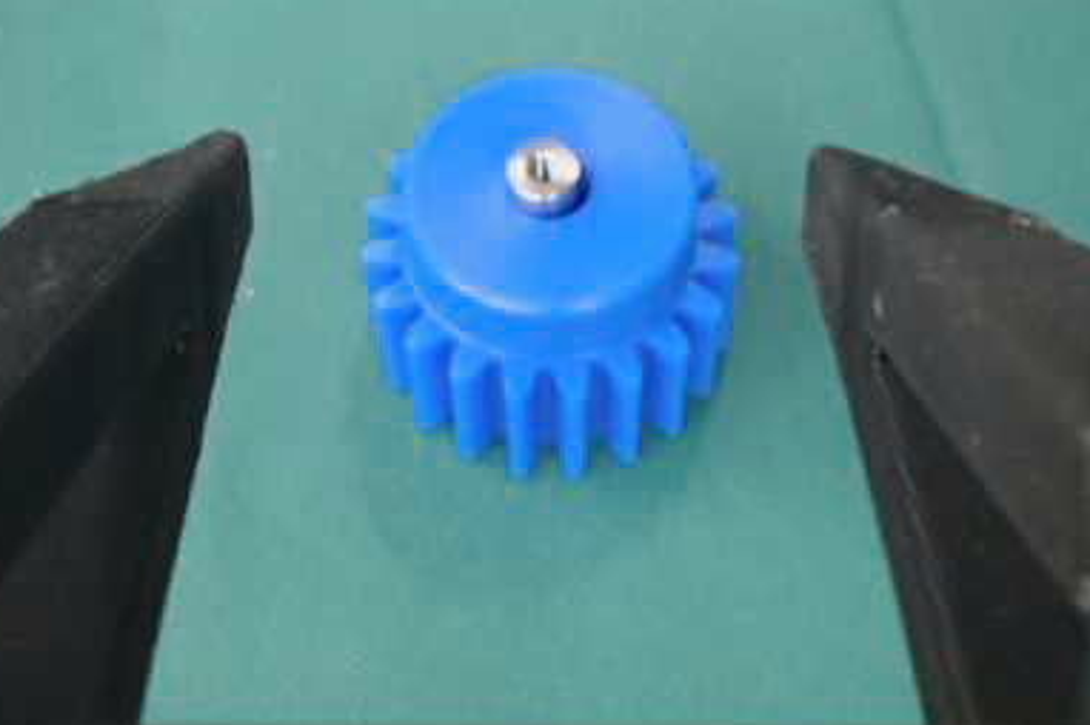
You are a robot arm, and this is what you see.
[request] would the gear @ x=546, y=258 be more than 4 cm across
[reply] yes
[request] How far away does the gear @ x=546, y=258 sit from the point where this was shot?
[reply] ~29.7 cm
